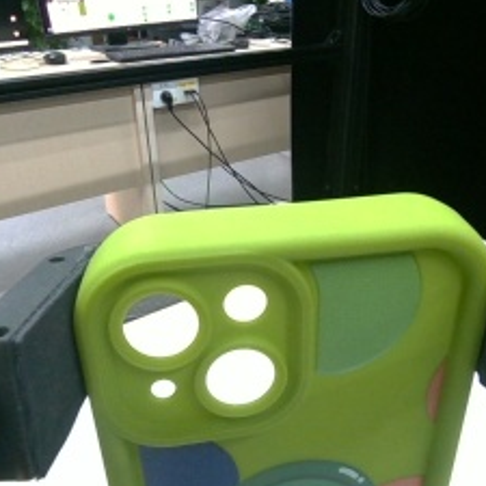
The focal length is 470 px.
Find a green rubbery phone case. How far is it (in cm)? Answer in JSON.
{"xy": [359, 275], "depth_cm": 8.5}
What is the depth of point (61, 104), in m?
1.431
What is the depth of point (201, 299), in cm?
8.3
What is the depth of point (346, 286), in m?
0.085
